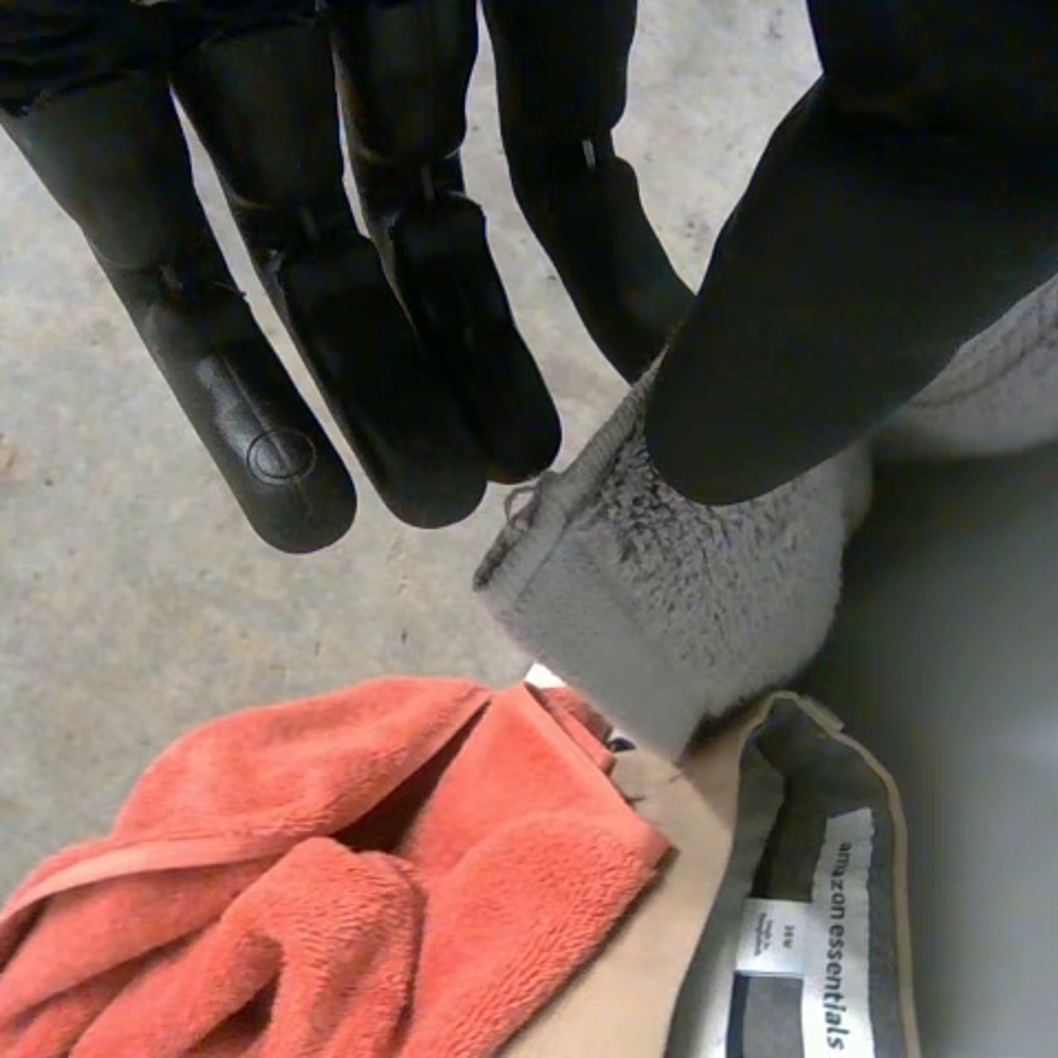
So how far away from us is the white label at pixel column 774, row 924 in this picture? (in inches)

9.3

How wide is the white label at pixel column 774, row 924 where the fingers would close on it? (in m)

0.018

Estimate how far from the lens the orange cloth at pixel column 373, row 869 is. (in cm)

29.0

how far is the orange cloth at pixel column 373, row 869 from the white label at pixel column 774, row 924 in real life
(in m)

0.131

